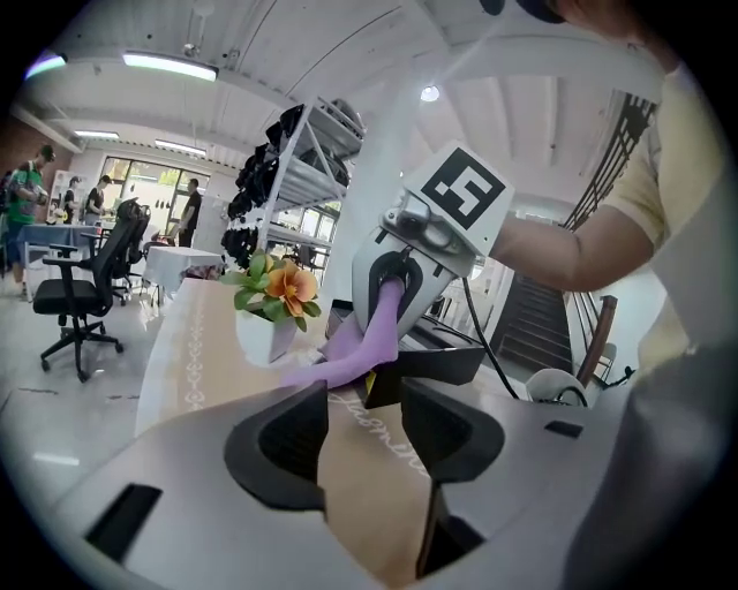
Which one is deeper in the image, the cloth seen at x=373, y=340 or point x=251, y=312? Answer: point x=251, y=312
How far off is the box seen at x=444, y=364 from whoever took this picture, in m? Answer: approximately 0.229 metres
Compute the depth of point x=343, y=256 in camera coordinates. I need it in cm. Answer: approximately 107.5 centimetres
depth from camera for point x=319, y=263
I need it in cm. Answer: approximately 353.4 centimetres
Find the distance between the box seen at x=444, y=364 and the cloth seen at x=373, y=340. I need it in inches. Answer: approximately 6.2 inches
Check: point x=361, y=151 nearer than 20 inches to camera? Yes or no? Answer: no
